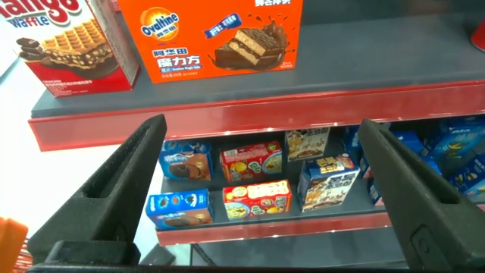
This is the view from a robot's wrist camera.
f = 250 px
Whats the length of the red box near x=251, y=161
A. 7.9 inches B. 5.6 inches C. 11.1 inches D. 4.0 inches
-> B.
